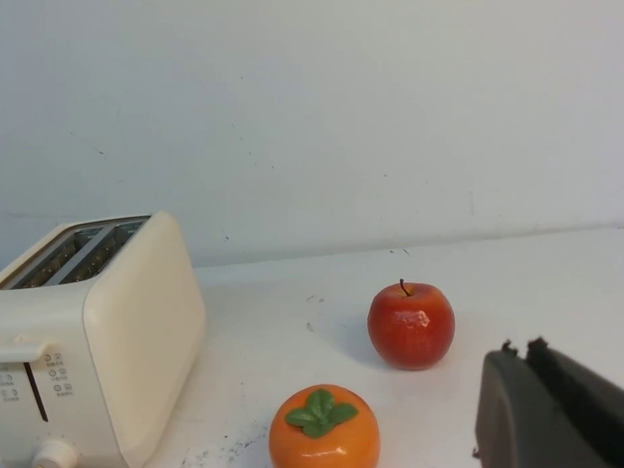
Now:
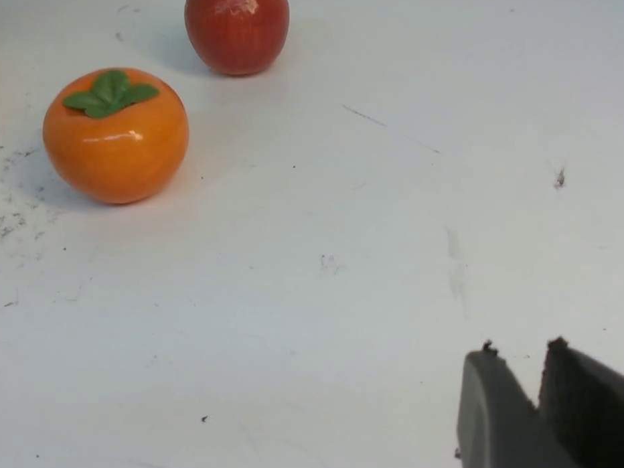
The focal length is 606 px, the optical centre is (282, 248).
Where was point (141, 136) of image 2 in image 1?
[345, 452]
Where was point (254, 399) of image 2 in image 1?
out of view
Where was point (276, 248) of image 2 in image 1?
out of view
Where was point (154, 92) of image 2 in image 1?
[355, 412]
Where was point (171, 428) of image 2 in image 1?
out of view
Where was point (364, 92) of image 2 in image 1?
hidden
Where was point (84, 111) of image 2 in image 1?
[302, 429]
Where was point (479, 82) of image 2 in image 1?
out of view
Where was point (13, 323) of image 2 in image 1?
out of view
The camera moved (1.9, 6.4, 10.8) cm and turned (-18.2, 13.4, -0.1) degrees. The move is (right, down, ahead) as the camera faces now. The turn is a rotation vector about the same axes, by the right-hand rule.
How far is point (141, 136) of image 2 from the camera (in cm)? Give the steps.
Match in image 1: (345, 452)
Lens distortion: small
Corrected for the turn = (345, 452) rotated by (18.2, -13.4, 0.1) degrees = (202, 252)
Disparity in y = 252 − 136 = 116 px
Pixels from centre = 252 − 248 = 4 px
Depth = (focal length × move down − pixels from centre × move ahead) ÷ disparity = (606 × 6.4 − 4 × 10.8) ÷ 116 = (3878.4 − 43.2) ÷ 116 = 3835.2 ÷ 116 = 33.1 cm
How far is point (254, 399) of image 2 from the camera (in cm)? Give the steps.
Match in image 1: out of view, so can't triangulate
Depth by eye ≈ 26.3 cm
